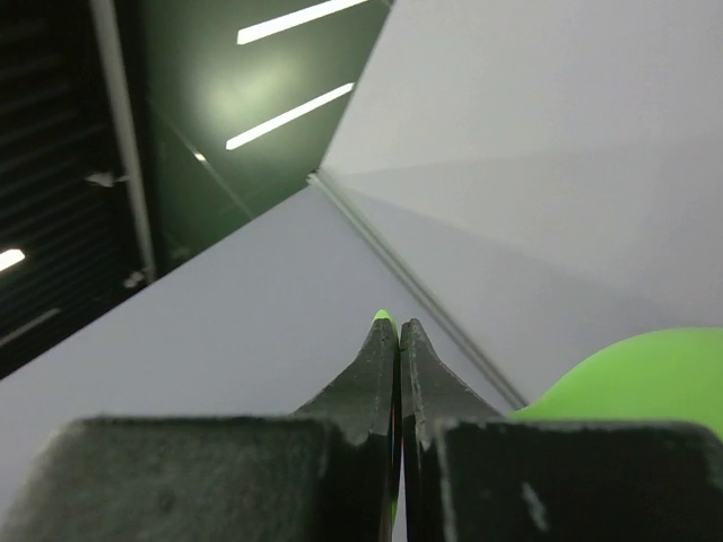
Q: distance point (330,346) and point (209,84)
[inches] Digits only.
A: 58.1
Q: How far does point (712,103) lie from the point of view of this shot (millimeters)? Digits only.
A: 514
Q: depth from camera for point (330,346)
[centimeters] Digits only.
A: 103.1
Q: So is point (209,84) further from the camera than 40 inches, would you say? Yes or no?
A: yes
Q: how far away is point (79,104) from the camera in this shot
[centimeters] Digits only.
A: 205.1
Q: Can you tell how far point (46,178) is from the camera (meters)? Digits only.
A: 2.245
